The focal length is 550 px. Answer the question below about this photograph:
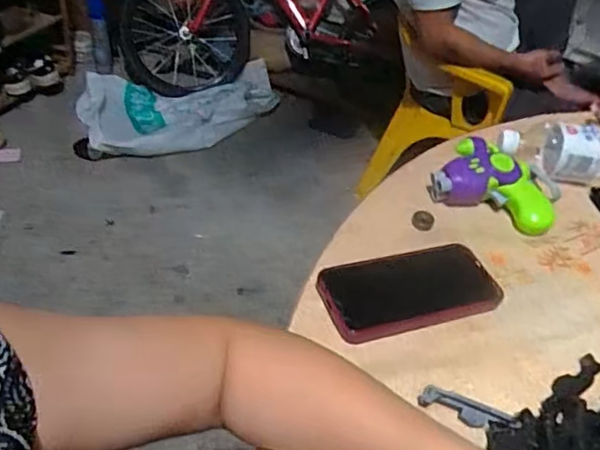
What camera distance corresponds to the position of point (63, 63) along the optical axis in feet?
5.971

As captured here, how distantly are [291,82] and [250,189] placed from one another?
0.511 m

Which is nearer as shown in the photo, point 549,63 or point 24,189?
point 549,63

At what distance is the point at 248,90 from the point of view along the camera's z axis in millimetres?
1816

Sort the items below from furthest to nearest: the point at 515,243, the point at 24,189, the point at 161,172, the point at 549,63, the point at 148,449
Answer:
the point at 161,172, the point at 24,189, the point at 549,63, the point at 148,449, the point at 515,243

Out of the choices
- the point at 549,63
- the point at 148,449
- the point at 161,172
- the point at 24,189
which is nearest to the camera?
the point at 148,449

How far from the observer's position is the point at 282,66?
1935 millimetres

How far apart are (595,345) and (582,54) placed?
7.654 ft

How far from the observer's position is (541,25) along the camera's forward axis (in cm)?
161.6

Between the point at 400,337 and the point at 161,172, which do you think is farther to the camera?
the point at 161,172

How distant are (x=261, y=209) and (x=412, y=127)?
19.38 inches

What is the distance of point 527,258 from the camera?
0.548 m

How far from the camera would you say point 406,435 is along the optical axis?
0.317 m

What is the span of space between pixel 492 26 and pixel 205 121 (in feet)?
2.983

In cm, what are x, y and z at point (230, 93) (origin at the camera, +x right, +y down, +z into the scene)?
(-22.6, -43.1, 180.9)

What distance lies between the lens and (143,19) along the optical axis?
1.781m

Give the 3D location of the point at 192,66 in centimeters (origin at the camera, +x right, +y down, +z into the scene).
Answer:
(-37.6, -55.4, 192.6)

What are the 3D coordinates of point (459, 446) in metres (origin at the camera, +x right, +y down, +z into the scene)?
(0.090, 0.124, 0.311)

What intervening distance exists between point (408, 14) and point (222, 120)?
2.415 feet

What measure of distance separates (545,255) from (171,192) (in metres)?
1.243

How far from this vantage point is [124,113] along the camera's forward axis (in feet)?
5.466

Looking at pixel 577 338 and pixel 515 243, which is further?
pixel 515 243

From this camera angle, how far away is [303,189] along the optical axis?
168.8cm
